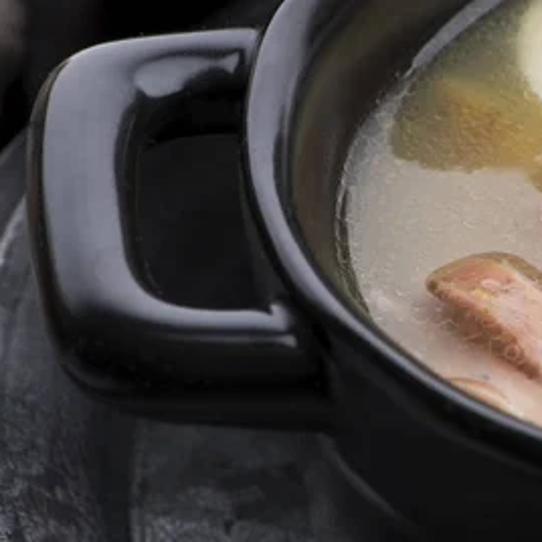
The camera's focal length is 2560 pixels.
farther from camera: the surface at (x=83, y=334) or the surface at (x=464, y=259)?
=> the surface at (x=464, y=259)
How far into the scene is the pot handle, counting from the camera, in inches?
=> 9.1 inches
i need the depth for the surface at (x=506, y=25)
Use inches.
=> 11.6 inches
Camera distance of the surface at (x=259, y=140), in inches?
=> 9.6 inches
